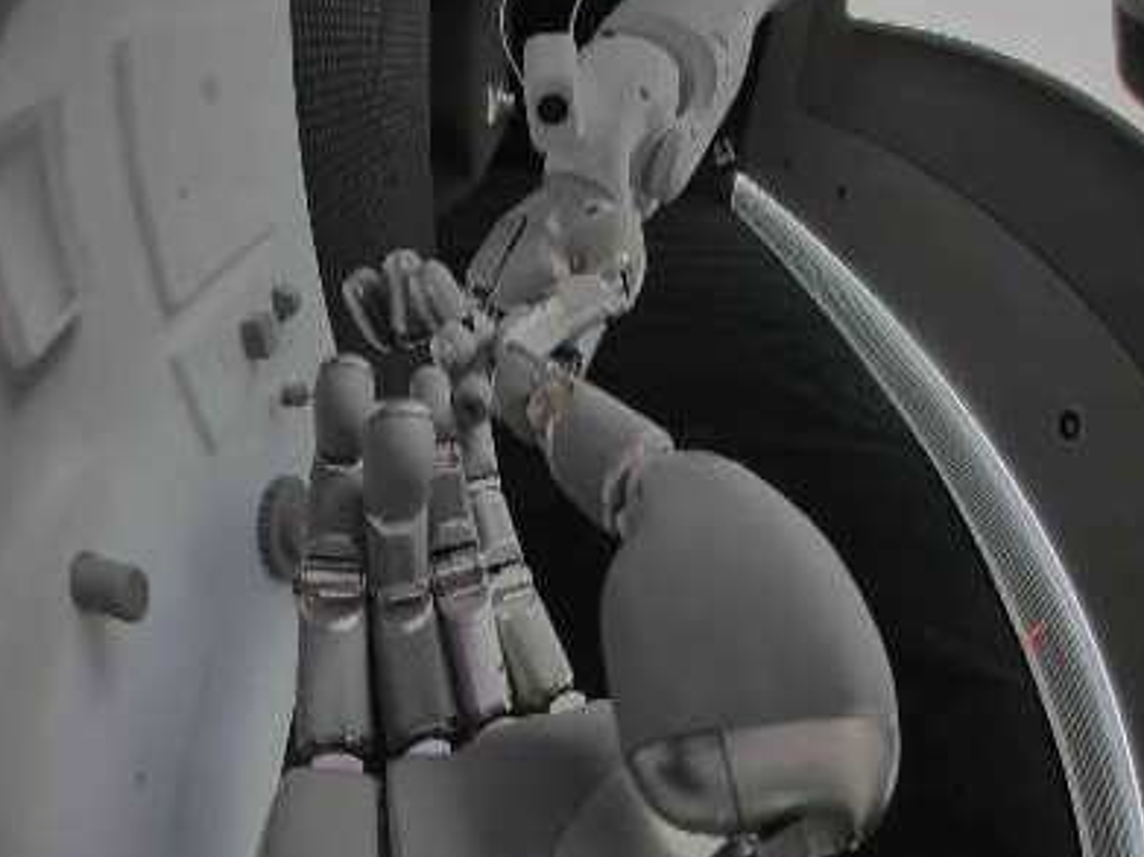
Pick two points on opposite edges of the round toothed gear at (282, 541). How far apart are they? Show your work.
Physical span ≈ 5.8 cm
Edges: (282, 478), (282, 580)
Span in the image = 580 - 478 = 102 px
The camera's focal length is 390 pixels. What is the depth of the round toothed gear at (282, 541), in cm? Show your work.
Distance = focal length * physical span / span in the image = 390 * 5.8 / 102 = 22.2 cm
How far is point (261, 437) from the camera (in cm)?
21.1
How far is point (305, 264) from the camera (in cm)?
24.5
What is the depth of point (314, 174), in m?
0.245
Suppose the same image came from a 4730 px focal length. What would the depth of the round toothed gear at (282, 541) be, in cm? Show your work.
Distance = focal length * physical span / span in the image = 4730 * 5.8 / 102 = 269.0 cm
